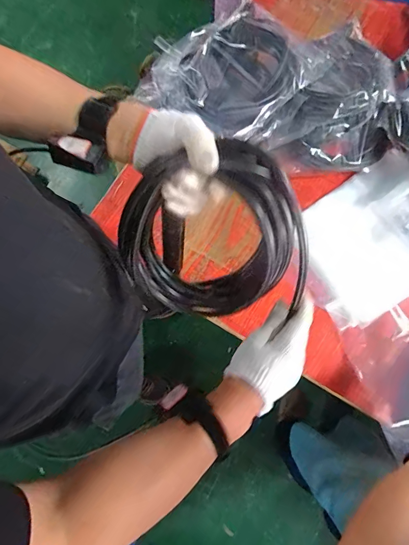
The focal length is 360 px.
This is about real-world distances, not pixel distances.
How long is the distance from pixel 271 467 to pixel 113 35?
223.7 cm

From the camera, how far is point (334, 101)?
74.9 centimetres

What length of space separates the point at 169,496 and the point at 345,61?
879 mm

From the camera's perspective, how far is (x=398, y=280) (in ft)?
2.477

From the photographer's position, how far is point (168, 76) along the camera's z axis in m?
0.768

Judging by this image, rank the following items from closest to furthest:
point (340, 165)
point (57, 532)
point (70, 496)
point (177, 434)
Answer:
point (57, 532) → point (70, 496) → point (177, 434) → point (340, 165)

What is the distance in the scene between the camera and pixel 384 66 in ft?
2.563

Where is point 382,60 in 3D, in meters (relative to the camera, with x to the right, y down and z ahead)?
(0.395, -0.471, 0.798)

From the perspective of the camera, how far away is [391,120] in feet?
2.651

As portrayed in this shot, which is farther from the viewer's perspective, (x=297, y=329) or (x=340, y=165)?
(x=340, y=165)

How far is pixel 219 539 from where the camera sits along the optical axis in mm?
1484

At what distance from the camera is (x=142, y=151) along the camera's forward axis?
42.8 cm

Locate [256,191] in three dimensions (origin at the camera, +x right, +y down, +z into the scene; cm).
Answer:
(5.7, -8.8, 39.3)

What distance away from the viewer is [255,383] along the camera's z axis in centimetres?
43.9

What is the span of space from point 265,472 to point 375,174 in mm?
1180

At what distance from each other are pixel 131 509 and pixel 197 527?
1.493 meters

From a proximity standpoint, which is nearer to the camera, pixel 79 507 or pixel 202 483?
pixel 79 507

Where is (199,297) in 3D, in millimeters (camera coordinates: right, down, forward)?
(-7, 35, 514)

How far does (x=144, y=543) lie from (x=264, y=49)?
183.4 centimetres

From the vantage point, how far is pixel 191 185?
390 millimetres

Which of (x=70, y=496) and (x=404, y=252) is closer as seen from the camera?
(x=70, y=496)

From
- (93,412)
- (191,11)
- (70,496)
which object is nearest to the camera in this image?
(70,496)

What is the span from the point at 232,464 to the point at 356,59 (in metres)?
1.349
